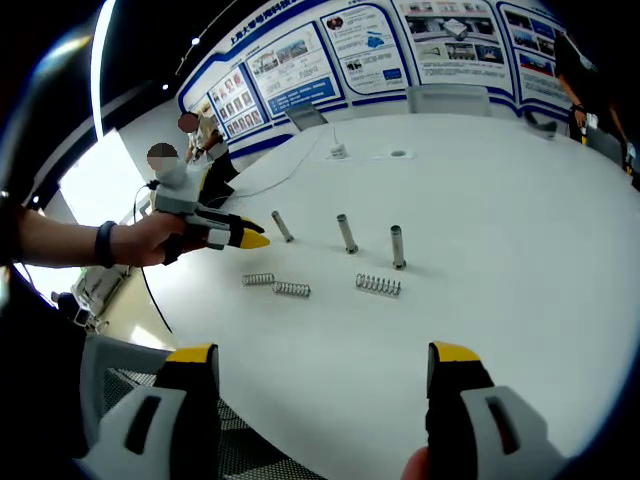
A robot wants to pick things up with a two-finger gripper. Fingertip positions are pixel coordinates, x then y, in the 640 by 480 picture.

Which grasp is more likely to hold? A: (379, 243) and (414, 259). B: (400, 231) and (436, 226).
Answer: A

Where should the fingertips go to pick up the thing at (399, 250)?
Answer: [[385, 250], [410, 248]]

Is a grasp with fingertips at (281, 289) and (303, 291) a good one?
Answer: No

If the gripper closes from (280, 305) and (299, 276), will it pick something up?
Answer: Yes

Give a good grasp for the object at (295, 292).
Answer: [[286, 302], [296, 280]]

